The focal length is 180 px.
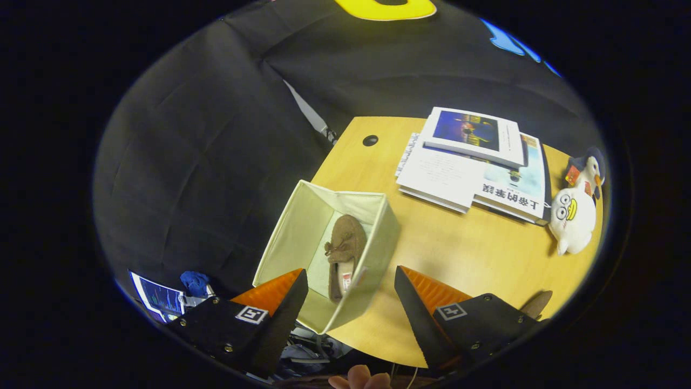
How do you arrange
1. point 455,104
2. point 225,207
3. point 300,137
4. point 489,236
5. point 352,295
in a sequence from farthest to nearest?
point 300,137 → point 225,207 → point 455,104 → point 489,236 → point 352,295

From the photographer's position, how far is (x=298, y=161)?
915 millimetres

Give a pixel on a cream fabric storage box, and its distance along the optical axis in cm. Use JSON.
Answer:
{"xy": [302, 226], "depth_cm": 37.9}

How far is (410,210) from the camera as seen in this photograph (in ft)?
1.30

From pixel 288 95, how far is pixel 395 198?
31.96 inches

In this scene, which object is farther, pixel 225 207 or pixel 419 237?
pixel 225 207

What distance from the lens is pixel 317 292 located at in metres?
0.38

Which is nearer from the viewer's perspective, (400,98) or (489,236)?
(489,236)

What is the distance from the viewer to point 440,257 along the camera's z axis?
0.32m

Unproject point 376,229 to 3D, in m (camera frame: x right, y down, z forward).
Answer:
(0.035, 0.044, 0.241)

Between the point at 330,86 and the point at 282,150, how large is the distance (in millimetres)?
434

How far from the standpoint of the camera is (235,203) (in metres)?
0.73

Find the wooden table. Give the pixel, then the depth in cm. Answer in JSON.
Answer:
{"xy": [464, 254], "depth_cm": 29.6}

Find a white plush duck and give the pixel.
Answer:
[573, 219]

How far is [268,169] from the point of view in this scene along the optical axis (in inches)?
31.80

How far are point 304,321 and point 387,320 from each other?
0.610 feet

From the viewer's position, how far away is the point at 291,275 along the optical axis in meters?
0.13

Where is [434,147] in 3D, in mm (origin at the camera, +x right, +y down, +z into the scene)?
(195, -145, 363)

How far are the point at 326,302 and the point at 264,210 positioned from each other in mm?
694

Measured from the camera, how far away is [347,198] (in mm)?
309
